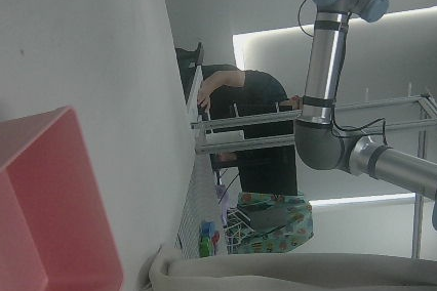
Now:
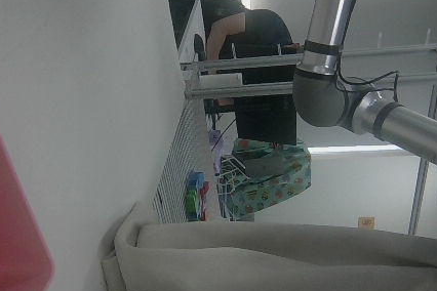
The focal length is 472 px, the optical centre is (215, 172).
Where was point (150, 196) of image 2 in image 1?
[172, 240]
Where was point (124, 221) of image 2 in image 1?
[155, 258]
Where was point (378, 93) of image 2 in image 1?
[369, 138]
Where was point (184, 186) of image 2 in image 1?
[198, 235]
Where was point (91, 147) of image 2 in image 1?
[128, 191]
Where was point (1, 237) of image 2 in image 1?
[85, 250]
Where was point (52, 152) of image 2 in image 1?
[103, 193]
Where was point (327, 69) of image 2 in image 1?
[324, 119]
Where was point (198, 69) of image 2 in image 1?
[204, 127]
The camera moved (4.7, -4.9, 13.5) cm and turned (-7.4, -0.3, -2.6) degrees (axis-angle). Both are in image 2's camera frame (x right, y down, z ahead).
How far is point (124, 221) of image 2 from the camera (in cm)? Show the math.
In image 1: (155, 258)
Lens distortion: small
Corrected for the turn = (155, 258) rotated by (7.4, 0.3, 2.6) degrees = (156, 193)
Parallax in x = 156 - 124 = 32 px
Pixels from centre = 156 - 215 = -59 px
Depth = (focal length * move right - pixels from centre * move ahead) / parallax = (472 * 4.7 - (-59) * 13.5) / 32 = (2218.4 - (-796.5)) / 32 = 3014.9 / 32 = 94.2 cm
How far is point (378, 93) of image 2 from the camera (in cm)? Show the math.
In image 1: (369, 138)
Lens distortion: small
Corrected for the turn = (369, 138) rotated by (7.4, 0.3, 2.6) degrees = (377, 83)
Parallax in y = 83 - 93 = -10 px
Pixels from centre = 83 - 172 = -89 px
Depth = (focal length * move down - pixels from centre * move ahead) / parallax = (472 * (-4.9) - (-89) * 13.5) / (-10) = (-2312.8 - (-1201.5)) / (-10) = -1111.3 / (-10) = 111.1 cm
